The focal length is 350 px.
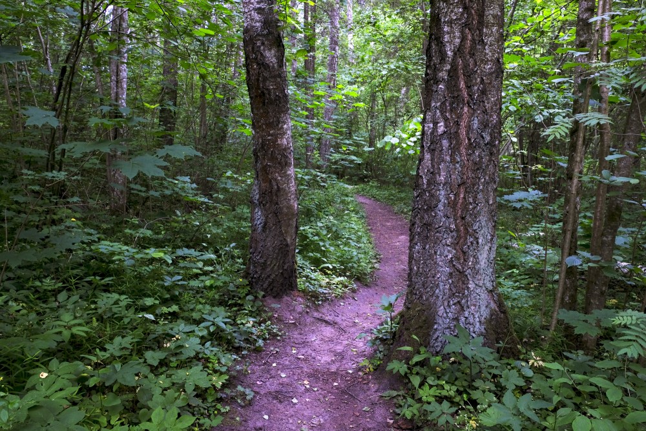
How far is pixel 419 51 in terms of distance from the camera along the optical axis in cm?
1175

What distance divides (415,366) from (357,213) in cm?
892

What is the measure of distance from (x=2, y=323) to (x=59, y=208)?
2.07m

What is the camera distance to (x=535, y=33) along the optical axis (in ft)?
22.6

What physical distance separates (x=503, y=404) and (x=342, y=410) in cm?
135

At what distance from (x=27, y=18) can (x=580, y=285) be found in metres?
8.17

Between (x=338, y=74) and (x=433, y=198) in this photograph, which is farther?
(x=338, y=74)

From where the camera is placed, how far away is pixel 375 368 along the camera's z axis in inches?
139

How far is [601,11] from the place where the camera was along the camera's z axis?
3.32m

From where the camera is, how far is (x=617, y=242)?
3.48 m

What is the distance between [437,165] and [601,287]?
215 cm

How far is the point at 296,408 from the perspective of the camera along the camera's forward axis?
317cm

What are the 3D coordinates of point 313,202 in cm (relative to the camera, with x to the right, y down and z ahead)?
(-25, -34, 923)

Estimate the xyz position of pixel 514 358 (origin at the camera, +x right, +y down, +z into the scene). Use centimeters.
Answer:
(173, 130, 314)

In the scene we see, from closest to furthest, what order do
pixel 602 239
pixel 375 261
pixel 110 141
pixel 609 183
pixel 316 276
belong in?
pixel 110 141, pixel 609 183, pixel 602 239, pixel 316 276, pixel 375 261

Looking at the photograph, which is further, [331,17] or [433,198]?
[331,17]

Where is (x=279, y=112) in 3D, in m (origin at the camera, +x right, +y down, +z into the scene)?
(-0.57, -1.35, 4.56)

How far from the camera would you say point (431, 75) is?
3.20 m

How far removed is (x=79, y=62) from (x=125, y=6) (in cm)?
211

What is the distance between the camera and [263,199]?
4.65 metres

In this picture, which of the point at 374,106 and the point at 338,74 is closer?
the point at 338,74

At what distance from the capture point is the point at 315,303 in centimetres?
515

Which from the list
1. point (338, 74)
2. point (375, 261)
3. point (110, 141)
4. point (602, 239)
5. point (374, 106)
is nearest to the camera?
point (110, 141)
